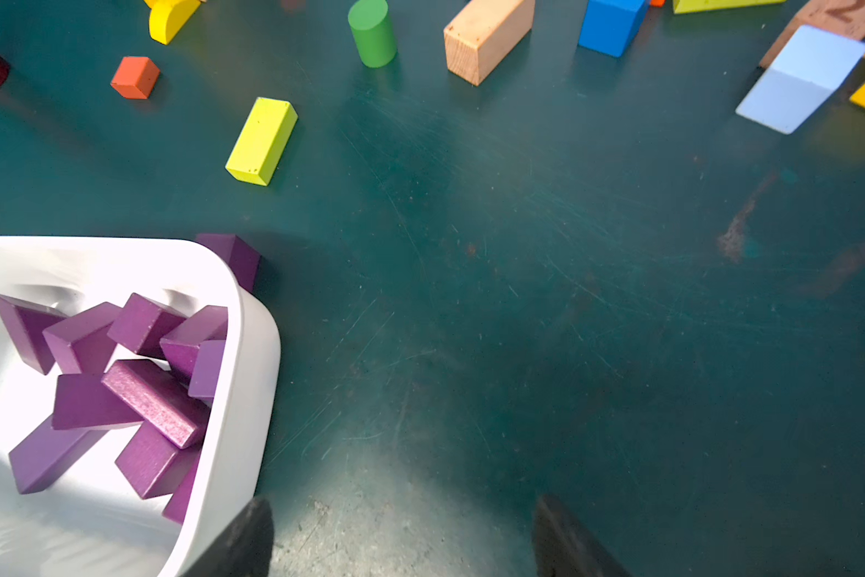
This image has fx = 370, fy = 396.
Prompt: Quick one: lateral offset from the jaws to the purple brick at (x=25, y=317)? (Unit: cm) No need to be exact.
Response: Left by 25 centimeters

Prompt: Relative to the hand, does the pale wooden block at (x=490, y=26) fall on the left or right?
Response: Right

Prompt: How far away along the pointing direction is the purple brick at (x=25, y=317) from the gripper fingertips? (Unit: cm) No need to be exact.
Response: Roughly 16 centimeters

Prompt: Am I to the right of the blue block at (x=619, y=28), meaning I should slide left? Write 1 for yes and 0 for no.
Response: 0

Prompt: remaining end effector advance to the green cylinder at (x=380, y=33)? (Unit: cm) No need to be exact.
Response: Roughly 26 centimeters

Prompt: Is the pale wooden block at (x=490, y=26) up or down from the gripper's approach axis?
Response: Up

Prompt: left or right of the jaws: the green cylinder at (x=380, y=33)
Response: Left

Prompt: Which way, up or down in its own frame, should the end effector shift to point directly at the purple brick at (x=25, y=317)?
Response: Down

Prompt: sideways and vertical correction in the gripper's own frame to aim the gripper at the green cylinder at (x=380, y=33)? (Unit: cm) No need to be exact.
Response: Left by 1 centimeter; up by 14 centimeters

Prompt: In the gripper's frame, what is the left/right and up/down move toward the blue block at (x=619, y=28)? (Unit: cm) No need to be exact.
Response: Right by 14 centimeters; up by 13 centimeters

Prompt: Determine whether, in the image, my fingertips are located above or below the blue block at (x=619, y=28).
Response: Below

